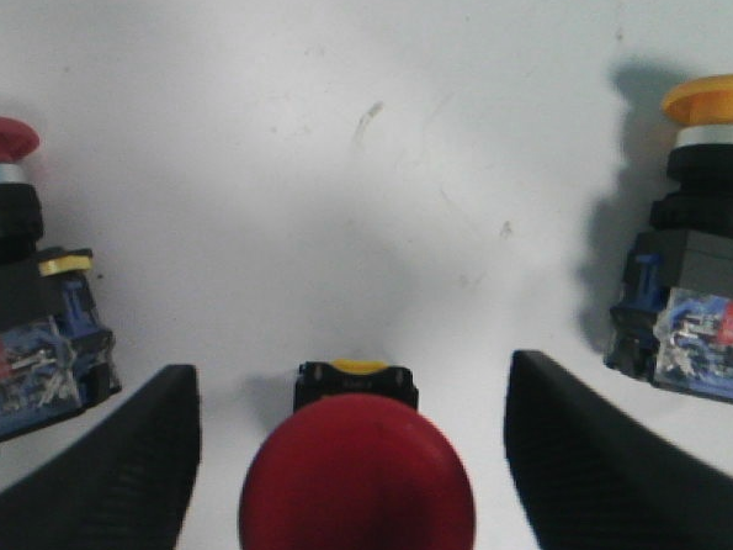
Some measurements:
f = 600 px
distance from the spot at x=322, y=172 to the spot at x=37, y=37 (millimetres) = 94
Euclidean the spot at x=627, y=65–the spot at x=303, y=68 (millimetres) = 98
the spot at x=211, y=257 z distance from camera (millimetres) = 177
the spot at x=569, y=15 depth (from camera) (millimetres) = 182
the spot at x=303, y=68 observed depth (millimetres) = 180
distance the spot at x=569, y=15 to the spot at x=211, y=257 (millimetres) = 131
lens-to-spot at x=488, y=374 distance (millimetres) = 177
